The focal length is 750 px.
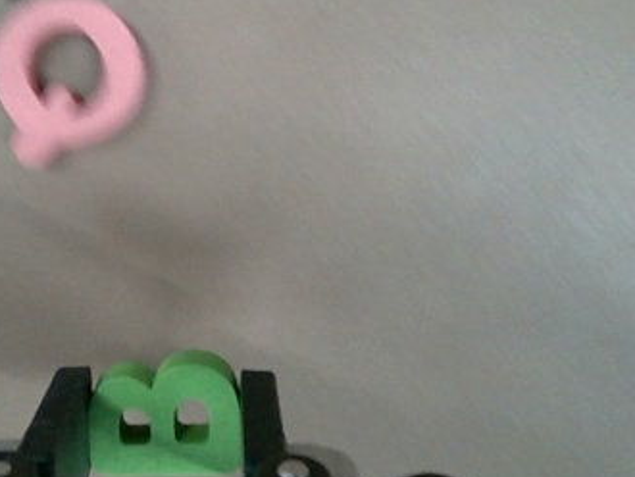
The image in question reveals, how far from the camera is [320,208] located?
7.08 inches

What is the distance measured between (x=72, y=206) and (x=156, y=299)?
0.099ft

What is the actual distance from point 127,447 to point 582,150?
0.124m

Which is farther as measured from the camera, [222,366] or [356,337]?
[356,337]

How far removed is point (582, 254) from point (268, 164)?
0.080 metres

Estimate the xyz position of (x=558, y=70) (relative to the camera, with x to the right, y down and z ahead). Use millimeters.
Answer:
(56, -40, 180)

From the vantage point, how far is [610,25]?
17.9 cm

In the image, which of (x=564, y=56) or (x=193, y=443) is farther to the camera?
(x=564, y=56)

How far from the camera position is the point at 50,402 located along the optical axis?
5.59 inches

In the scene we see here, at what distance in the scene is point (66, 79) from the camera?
0.529 ft

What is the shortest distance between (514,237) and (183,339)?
84 mm

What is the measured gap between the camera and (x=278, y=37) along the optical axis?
0.548 ft

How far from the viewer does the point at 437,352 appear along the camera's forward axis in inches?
7.68

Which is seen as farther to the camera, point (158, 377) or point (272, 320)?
point (272, 320)

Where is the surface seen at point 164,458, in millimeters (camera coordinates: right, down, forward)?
(-30, 43, 149)

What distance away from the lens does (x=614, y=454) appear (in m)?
0.211

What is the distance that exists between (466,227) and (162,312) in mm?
76

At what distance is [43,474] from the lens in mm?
122

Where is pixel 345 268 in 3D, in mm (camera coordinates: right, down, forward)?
(6, 7, 185)

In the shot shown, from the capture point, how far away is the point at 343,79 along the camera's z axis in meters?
0.172

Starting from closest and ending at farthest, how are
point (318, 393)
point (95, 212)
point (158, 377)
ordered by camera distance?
1. point (158, 377)
2. point (95, 212)
3. point (318, 393)

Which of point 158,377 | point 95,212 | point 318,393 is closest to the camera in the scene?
point 158,377

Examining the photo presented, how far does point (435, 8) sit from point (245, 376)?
0.092m
